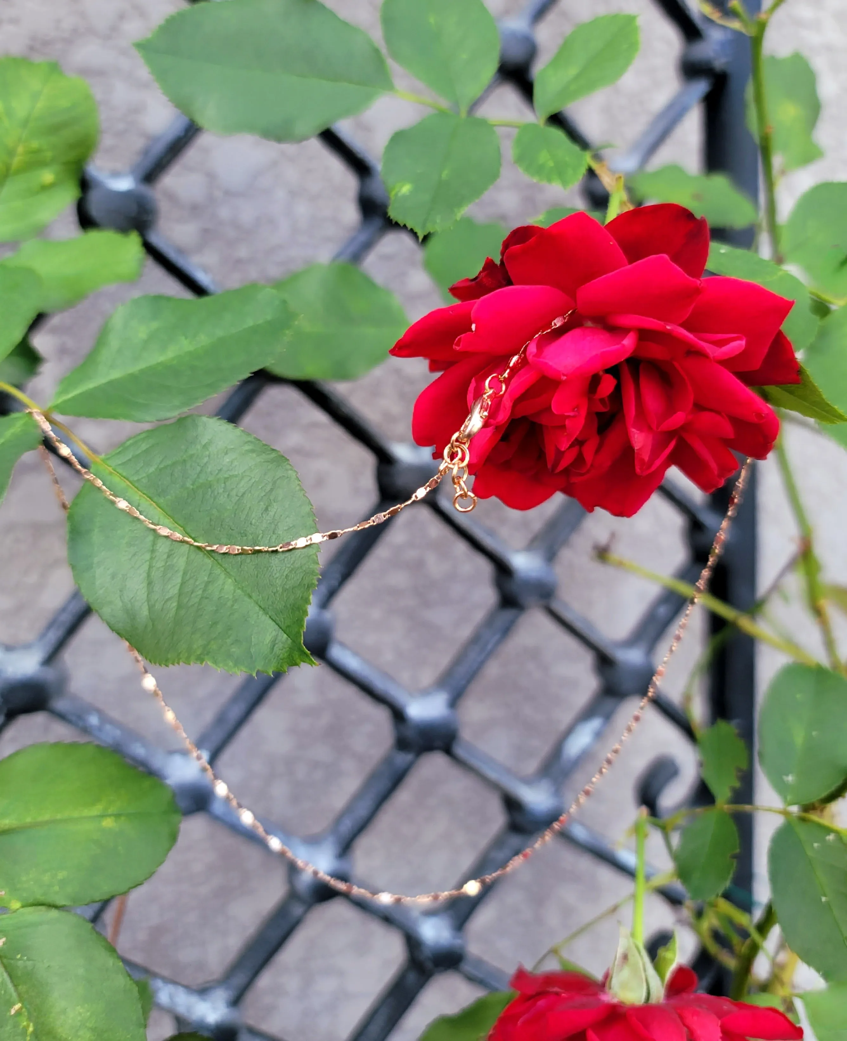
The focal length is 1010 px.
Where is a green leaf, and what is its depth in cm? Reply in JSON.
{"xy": [190, 578], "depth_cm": 20.1}
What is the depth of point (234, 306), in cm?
21.7
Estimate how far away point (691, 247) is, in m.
0.177
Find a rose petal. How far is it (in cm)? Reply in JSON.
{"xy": [642, 291], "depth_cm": 17.2}
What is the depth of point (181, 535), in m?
0.204
